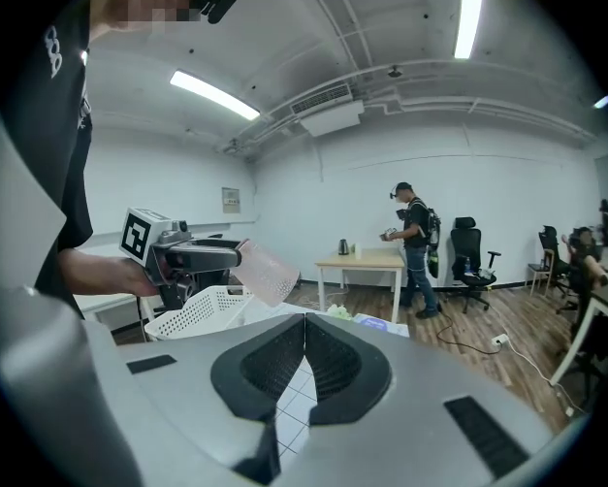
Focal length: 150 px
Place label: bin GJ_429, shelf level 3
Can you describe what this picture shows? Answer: A wide-angle view of a white-walled room with a wood-look floor, where a gripper holds something pink and perforated near a white basket while a person in a dark cap stands by a table in the background.
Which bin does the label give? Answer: Bin GJ_429
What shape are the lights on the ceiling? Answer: They are long, straight strips.
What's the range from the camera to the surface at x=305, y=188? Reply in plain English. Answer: It's roughly 2.8 meters from the lens.
